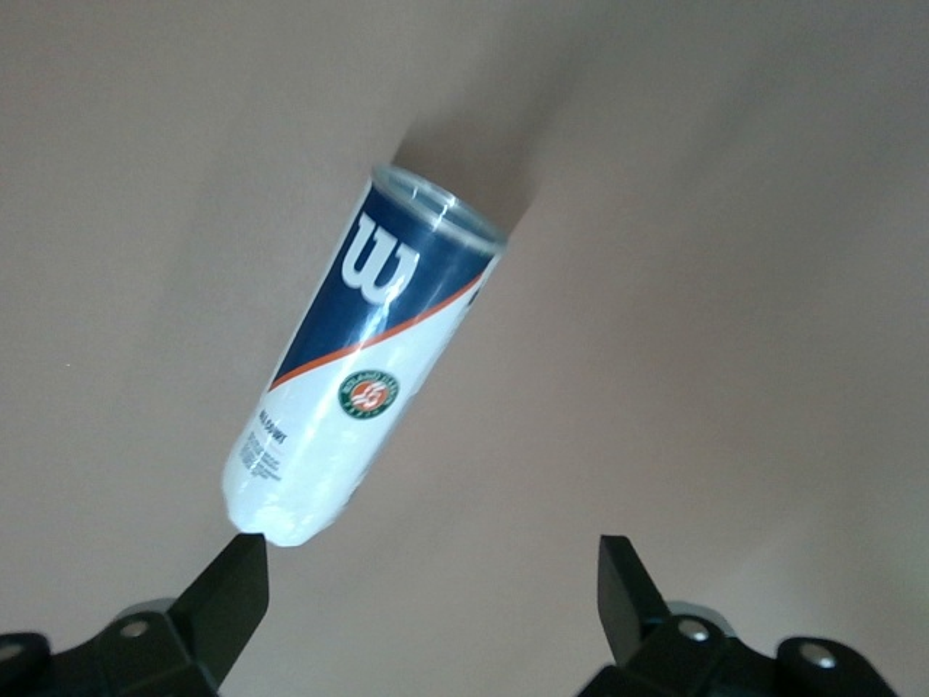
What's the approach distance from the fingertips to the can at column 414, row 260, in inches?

3.5 in

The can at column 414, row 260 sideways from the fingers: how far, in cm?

left 1.4 cm

